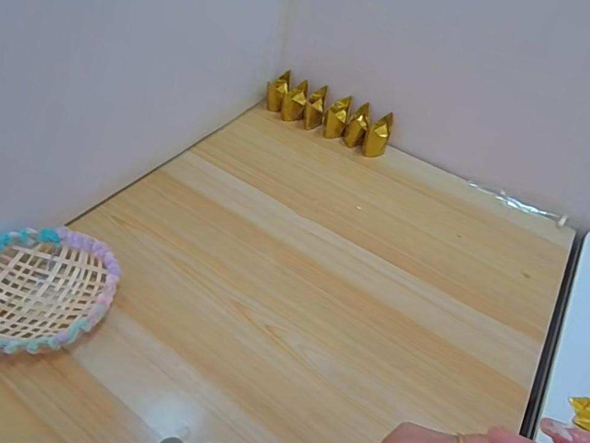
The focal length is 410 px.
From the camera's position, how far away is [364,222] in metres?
0.48

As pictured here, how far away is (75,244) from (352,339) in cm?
27.1

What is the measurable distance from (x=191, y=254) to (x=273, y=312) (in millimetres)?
109

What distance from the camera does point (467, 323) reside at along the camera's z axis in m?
0.40

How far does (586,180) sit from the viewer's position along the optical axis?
34.18 inches

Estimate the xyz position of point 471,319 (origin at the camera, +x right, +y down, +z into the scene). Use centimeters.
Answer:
(17.3, 9.7, 40.6)

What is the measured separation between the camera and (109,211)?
1.450 ft

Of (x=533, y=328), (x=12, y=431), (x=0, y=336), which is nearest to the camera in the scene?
(x=12, y=431)

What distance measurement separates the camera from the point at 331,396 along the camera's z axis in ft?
1.09

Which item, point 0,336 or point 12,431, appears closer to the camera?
point 12,431

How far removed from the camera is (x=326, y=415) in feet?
1.05

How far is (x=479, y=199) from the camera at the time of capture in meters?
0.54

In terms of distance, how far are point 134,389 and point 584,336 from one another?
0.41 meters

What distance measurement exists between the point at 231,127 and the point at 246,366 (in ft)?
1.18

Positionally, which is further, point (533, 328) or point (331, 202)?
point (331, 202)

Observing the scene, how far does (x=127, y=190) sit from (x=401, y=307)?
32.8 centimetres

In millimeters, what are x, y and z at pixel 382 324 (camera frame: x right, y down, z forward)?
(83, 98, 391)

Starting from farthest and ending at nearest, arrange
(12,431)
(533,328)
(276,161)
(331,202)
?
(276,161)
(331,202)
(533,328)
(12,431)

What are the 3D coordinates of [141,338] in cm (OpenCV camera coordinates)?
(-13.1, 10.0, 34.1)

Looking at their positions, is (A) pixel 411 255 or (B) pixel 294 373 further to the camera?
(A) pixel 411 255

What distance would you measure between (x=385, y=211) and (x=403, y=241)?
5.0cm

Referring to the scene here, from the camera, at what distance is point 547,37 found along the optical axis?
0.83 metres

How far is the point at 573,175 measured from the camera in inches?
34.78
